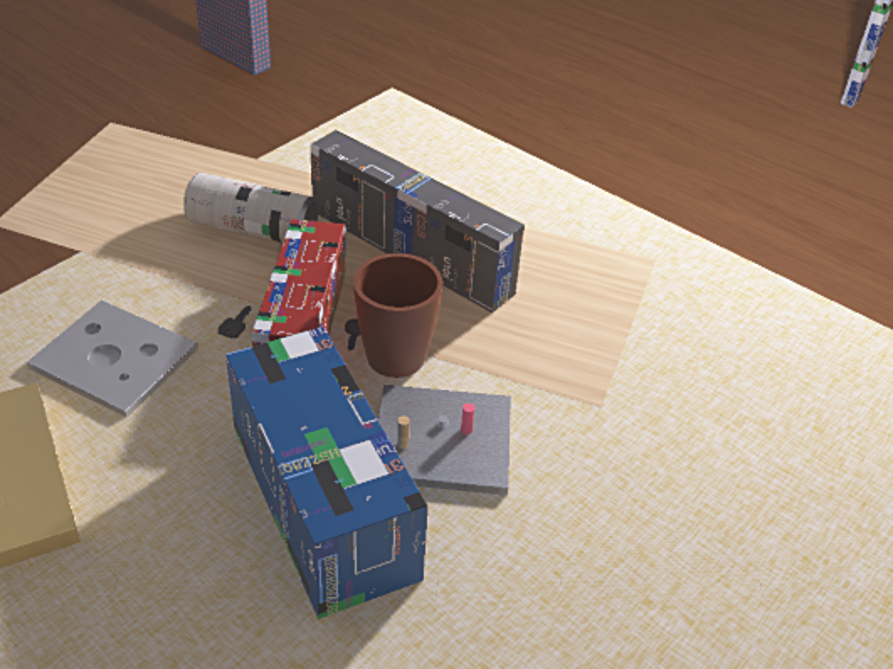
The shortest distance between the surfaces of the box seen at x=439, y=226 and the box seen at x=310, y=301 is 51 mm.
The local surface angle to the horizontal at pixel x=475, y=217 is 1°.
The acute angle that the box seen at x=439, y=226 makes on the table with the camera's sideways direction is 39°.
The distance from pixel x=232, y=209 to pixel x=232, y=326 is 143 mm.
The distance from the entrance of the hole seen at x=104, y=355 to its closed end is 5 mm.
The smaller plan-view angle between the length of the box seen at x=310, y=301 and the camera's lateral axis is 84°.
